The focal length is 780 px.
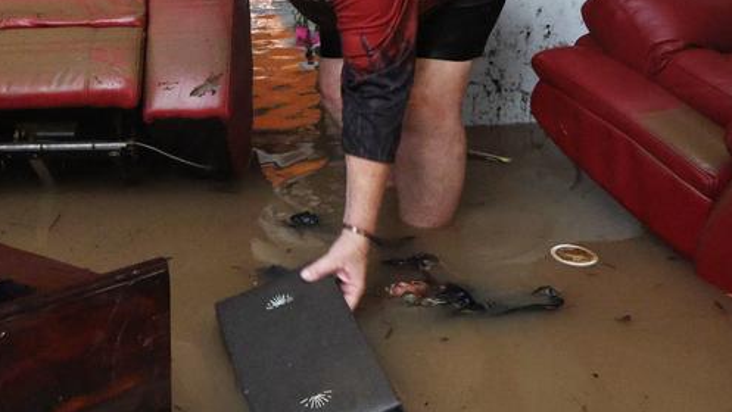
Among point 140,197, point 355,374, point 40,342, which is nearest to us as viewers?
point 40,342

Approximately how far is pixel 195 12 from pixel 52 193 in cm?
65

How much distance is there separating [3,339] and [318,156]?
160cm

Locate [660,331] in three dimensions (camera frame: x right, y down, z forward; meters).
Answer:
(0.55, 0.24, 1.50)

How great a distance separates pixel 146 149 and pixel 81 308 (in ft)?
3.93

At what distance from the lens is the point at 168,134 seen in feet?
6.17

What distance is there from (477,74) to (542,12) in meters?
0.28

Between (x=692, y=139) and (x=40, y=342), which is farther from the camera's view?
(x=692, y=139)

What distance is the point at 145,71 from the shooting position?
1.87m

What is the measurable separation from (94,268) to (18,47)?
589 mm

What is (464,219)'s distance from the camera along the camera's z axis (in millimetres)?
1948

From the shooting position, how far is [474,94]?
8.47 feet

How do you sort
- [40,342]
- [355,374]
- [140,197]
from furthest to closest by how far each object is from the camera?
[140,197] → [355,374] → [40,342]

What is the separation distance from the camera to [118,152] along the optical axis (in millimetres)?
1891

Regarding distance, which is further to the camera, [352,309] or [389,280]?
[389,280]

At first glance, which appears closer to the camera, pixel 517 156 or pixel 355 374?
pixel 355 374

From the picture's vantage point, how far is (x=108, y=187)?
211 centimetres

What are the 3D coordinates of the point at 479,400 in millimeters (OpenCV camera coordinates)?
(188, 324, 1304)

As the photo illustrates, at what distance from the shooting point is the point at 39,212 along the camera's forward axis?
1972mm

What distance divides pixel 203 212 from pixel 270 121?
2.38 ft

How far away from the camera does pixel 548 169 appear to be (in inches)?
89.1

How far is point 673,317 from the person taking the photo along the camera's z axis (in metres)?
1.54

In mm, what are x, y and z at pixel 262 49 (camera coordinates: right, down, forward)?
(-459, -698, 3463)
